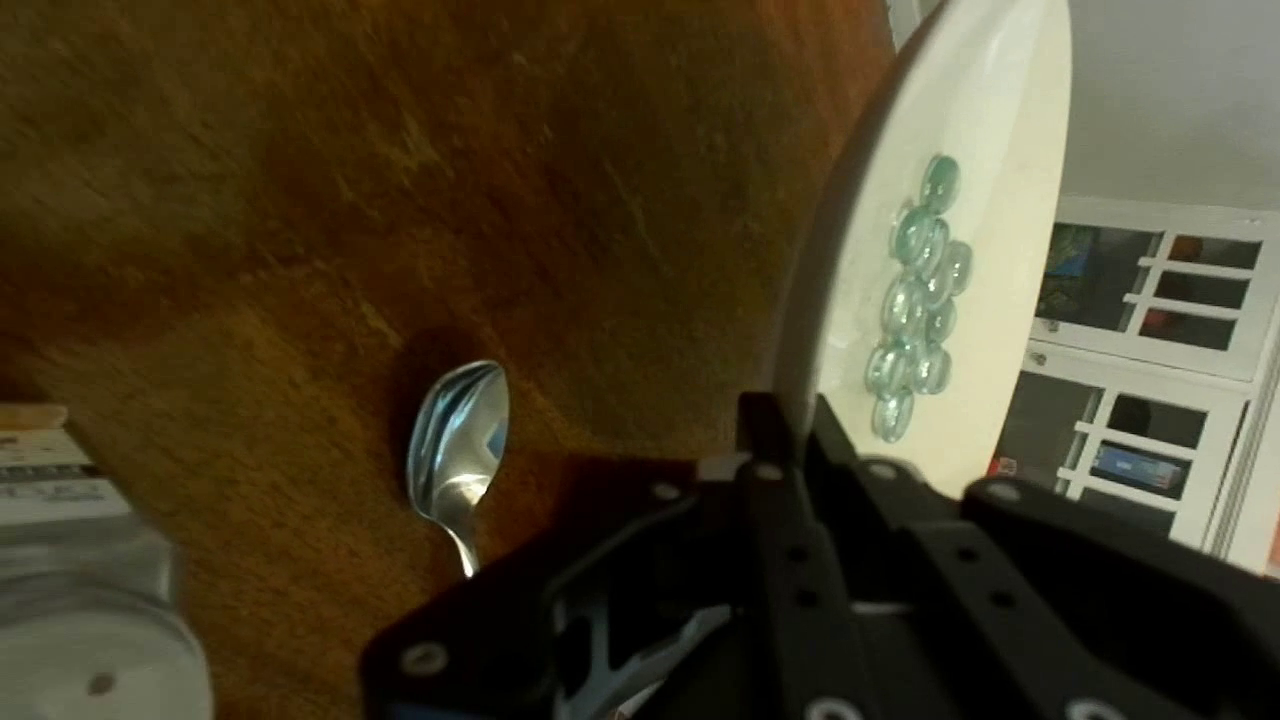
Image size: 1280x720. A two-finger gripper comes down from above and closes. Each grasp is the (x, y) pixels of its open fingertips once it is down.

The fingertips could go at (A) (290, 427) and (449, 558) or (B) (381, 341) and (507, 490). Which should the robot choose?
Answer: B

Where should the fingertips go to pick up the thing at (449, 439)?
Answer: [[359, 469], [510, 449]]

